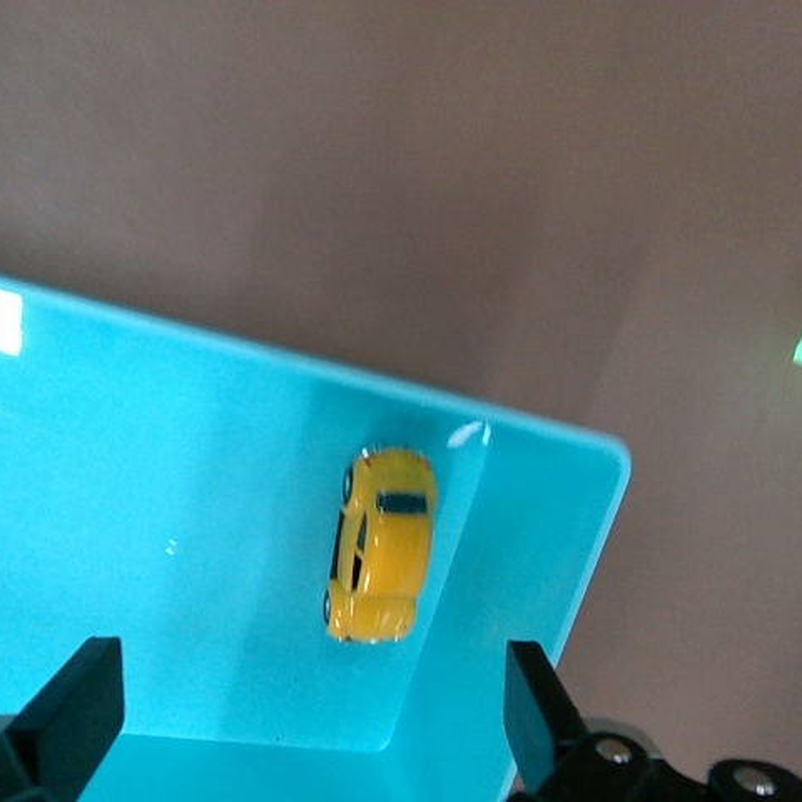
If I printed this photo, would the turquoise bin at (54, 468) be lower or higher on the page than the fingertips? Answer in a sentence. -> In the photo, the turquoise bin at (54, 468) appears higher than the fingertips.
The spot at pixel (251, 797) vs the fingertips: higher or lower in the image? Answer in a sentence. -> In the image, the spot at pixel (251, 797) appears lower than the fingertips.
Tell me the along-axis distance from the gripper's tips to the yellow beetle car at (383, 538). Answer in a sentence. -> Projected onto the approach axis, the distance from the fingertips to the yellow beetle car at (383, 538) comes to 0.139 metres.
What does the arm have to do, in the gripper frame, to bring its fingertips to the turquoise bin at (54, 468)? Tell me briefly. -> You'd move 0.133 metres left, 0.022 metres up and 0.141 metres forward.
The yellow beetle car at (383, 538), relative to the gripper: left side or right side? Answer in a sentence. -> To grasp the yellow beetle car at (383, 538), the jaws have to slide right.
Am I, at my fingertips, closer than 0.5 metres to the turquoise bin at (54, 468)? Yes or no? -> Yes
